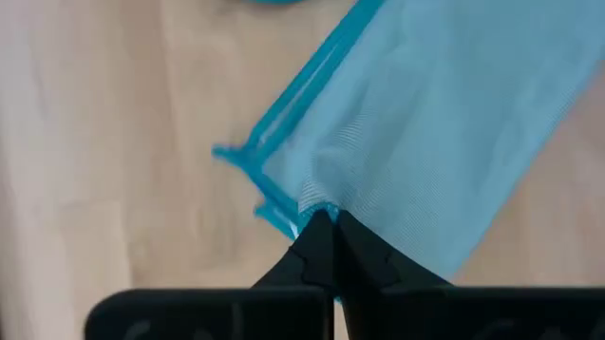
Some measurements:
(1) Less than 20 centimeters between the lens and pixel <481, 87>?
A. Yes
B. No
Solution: A.
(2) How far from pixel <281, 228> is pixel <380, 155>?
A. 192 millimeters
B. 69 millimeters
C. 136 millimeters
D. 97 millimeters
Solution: B.
